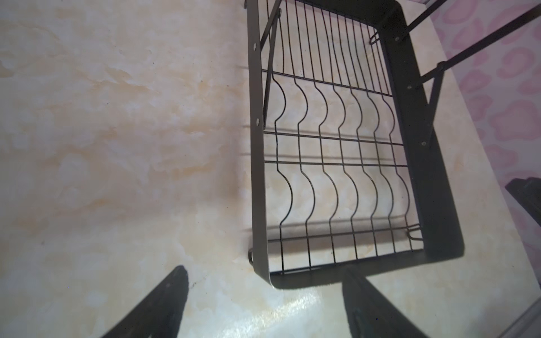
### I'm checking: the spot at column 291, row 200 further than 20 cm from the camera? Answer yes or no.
Yes

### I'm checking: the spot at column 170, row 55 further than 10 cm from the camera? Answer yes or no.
Yes

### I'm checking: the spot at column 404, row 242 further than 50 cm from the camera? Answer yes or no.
No

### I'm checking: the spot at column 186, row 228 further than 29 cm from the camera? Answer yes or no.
No

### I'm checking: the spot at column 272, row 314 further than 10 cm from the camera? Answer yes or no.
Yes

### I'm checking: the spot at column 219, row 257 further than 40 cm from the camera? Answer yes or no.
No

